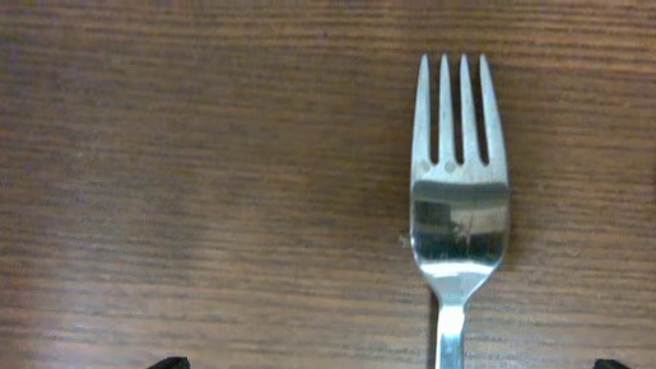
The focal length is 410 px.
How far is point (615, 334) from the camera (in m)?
0.13
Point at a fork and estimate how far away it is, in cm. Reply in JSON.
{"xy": [460, 191], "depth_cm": 11.1}
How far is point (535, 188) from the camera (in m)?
0.12
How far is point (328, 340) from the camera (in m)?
0.13
